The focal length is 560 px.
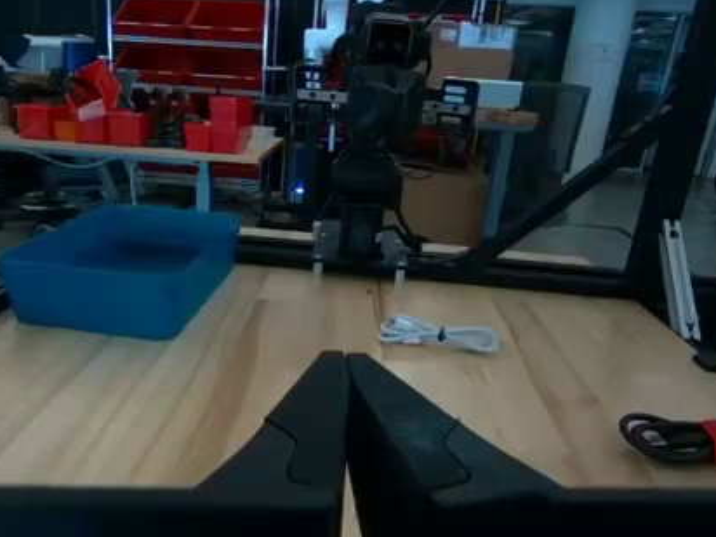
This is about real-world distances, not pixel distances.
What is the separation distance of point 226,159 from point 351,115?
5.516 ft

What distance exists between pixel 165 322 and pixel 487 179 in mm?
2191

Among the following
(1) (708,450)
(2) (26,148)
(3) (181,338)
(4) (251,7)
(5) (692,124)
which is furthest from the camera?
(4) (251,7)

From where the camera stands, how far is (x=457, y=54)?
2.552 m

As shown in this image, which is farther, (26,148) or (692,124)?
(26,148)

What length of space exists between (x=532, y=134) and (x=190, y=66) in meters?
2.256

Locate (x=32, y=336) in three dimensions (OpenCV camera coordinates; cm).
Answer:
(-30.4, 6.3, 49.4)

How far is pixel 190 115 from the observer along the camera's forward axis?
2.268 m

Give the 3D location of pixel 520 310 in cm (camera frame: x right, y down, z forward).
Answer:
(19.2, 5.1, 69.4)

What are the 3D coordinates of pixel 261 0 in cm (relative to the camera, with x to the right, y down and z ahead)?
(-66.0, -181.3, 381.5)

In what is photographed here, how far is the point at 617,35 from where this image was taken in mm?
4506

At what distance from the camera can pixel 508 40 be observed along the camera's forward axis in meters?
2.607

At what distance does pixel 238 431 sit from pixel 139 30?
3.848 metres

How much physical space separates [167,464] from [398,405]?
32.0cm

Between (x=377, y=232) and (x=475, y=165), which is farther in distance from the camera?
(x=475, y=165)

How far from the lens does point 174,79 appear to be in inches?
145.56

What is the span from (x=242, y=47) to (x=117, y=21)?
2.746 ft

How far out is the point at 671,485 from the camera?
40.3 centimetres

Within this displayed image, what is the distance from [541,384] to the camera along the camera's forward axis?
0.521m

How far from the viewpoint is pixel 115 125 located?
2150 mm

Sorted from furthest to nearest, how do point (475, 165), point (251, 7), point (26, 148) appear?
point (251, 7) > point (475, 165) > point (26, 148)

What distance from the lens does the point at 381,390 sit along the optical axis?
0.288 ft

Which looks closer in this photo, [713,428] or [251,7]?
[713,428]
